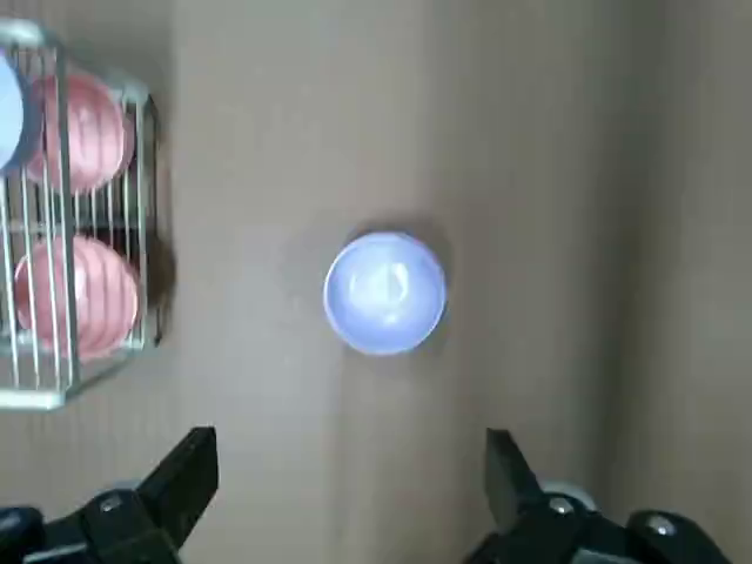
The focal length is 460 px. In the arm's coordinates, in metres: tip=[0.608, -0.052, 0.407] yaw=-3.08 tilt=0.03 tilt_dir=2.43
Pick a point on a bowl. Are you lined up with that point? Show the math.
Bowl: pixel (384, 287)
Going straight down, the gripper lands at: (370, 282)
Offset right in the picture ≈ 0.017 m
Offset up in the picture ≈ -0.005 m
Picture right, in the arm's axes = (cos(yaw), sin(yaw)) = (cos(-3.08), sin(-3.08)) = (-0.998, -0.062)
Picture up, in the arm's axes = (-sin(yaw), cos(yaw)) = (0.062, -0.998)
Move = offset right × picture right + offset up × picture up = 0.017 × (-0.998, -0.062) + (-0.005) × (0.062, -0.998) = (-0.017, 0.004) m
Goal = tip + move = (0.608, -0.052) + (-0.017, 0.004) = (0.591, -0.048) m
Length of the move = √((-0.017)² + 0.004²) = 0.017 m
Lined up (within 0.02 m)? 0.017 < 0.02, so yes
